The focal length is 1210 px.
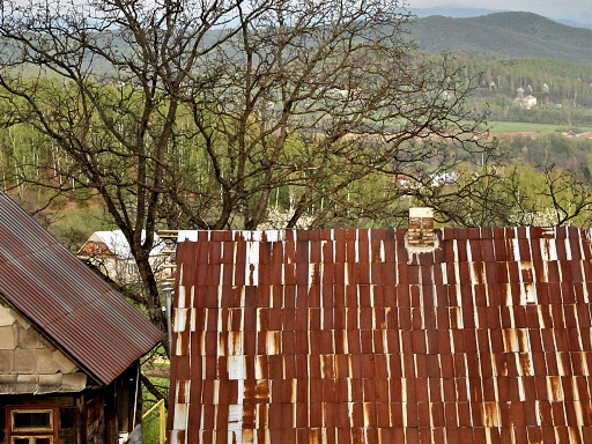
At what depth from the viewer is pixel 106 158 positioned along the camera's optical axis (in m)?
33.2

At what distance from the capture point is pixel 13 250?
19.9m

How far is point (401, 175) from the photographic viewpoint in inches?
1217

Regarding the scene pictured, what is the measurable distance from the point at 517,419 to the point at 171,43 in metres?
14.6

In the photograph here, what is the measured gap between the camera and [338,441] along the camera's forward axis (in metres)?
20.3

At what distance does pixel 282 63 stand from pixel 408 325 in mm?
11552

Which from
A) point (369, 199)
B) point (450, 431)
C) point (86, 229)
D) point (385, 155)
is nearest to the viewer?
point (450, 431)

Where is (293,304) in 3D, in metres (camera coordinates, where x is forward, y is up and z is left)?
(22.40, -1.53, 0.05)

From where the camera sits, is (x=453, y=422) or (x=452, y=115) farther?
(x=452, y=115)

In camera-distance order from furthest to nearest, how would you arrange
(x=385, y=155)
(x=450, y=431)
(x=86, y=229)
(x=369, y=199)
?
1. (x=86, y=229)
2. (x=369, y=199)
3. (x=385, y=155)
4. (x=450, y=431)

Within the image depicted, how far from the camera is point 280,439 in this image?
2036 cm

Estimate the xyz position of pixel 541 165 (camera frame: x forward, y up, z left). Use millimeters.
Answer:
(46054, 2174, -9443)

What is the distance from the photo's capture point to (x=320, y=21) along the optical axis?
31497 mm

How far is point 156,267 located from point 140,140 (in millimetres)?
4075

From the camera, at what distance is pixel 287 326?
22.1 meters

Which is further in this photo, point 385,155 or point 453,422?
point 385,155

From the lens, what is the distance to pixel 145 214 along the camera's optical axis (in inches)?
1260

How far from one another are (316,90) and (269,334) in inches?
447

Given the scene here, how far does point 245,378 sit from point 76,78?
11.9 m

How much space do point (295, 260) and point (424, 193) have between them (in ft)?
30.4

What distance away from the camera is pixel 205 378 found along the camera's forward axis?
21.4 metres

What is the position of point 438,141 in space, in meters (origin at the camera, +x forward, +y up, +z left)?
(33.09, 2.20, -3.92)

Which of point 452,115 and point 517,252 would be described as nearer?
point 517,252
